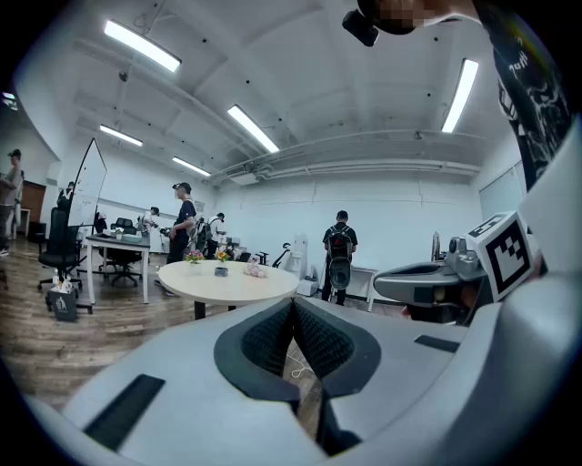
Compared with the spot at (319, 270), the spot at (188, 176) is farther from the lens by 1.26 m.
From the look of it, the spot at (377, 188) is 2.89 m from the camera.
From where the picture was taken, the spot at (379, 147) is about 2.69 m away.
Between the spot at (296, 215) and the spot at (369, 286), the object deeper in the scene is the spot at (296, 215).
The depth of the spot at (406, 209) is 2.54 m.
Going straight from the spot at (188, 176) to the spot at (296, 215) covers 4.64 m.
